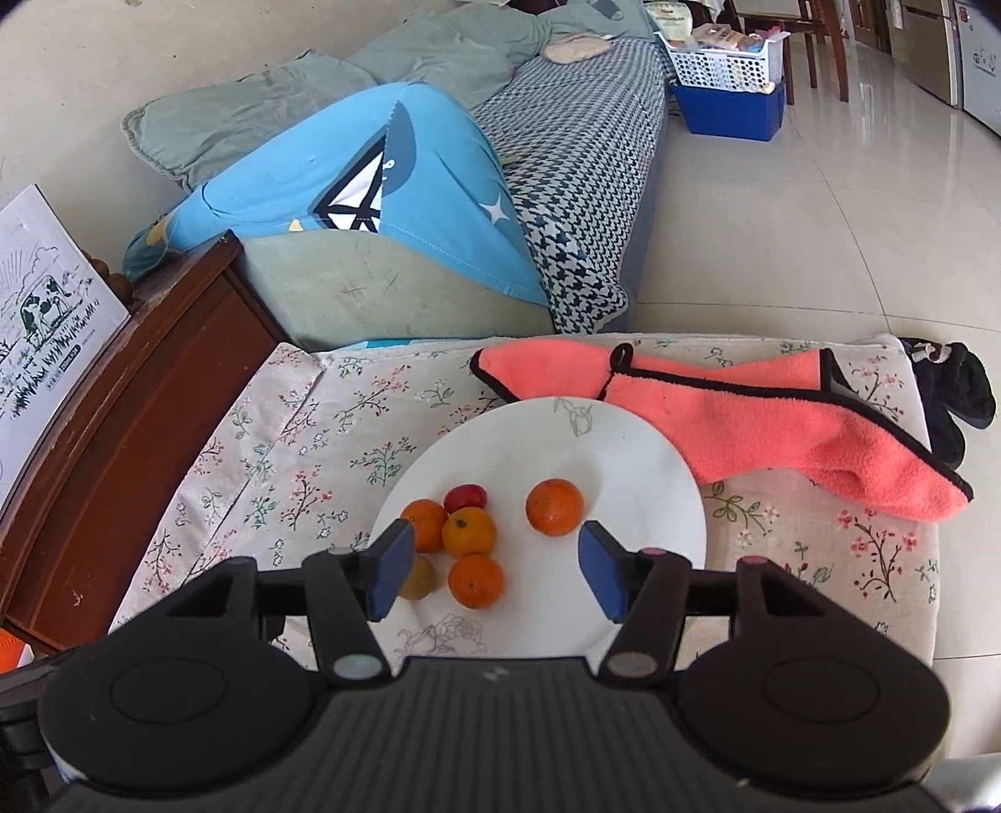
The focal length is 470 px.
Prompt: Based on the image, is the orange at 474,577 less than 60mm across?
A) No
B) Yes
Response: B)

Prompt: Moving the white plate at 634,481 toward the orange at 474,577: is that a move to the left or to the right in this view?
A) right
B) left
Response: B)

Prompt: To bring the red fruit at 467,495 to the white plate at 634,481, is the motion to the right or to the left in the image?
A) left
B) right
Response: B)

